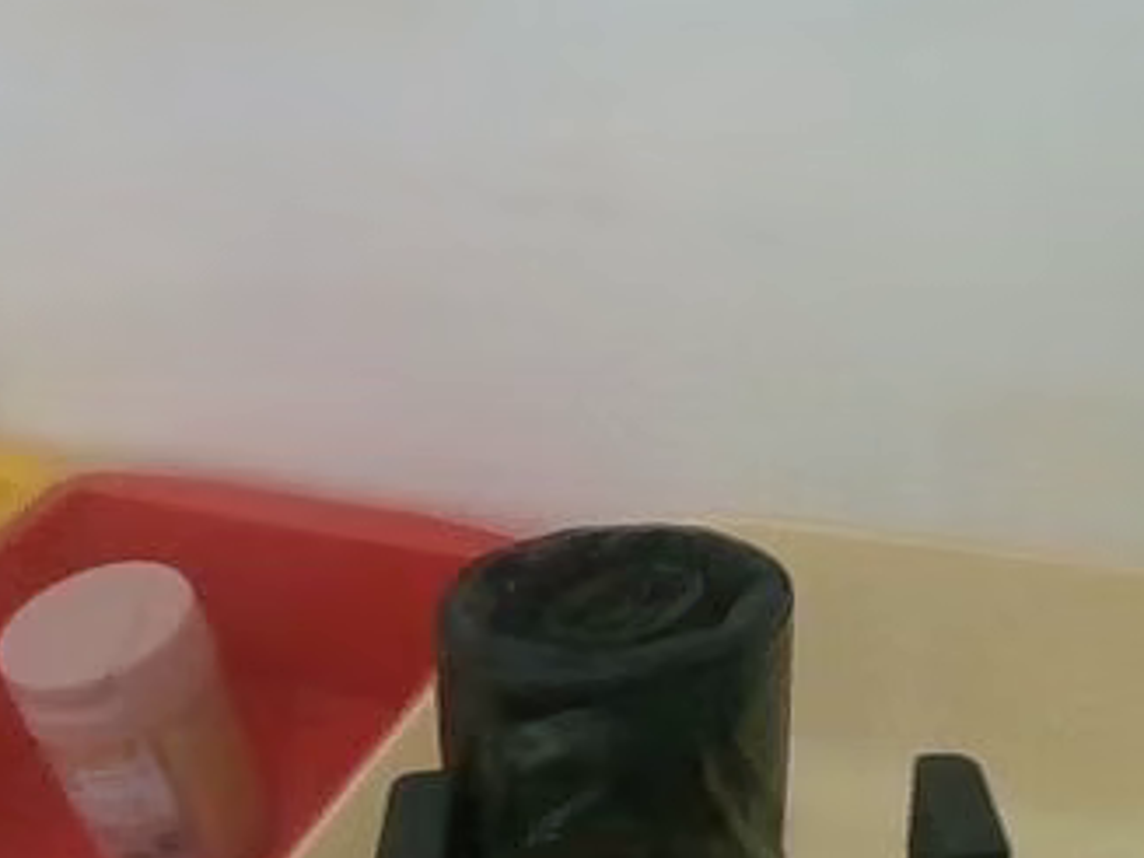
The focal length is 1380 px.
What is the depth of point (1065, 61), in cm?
26.2
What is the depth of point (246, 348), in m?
0.417
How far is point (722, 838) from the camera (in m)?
0.157
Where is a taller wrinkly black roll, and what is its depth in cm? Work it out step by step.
Pixel: (613, 660)
Endpoints: (477, 817), (781, 817)
Span in pixels = 781 - 477 = 304 px
Actual span ≈ 3.6 cm
Depth = focal length * actual span / span in pixels = 1380 * 3.6 / 304 = 16.3 cm
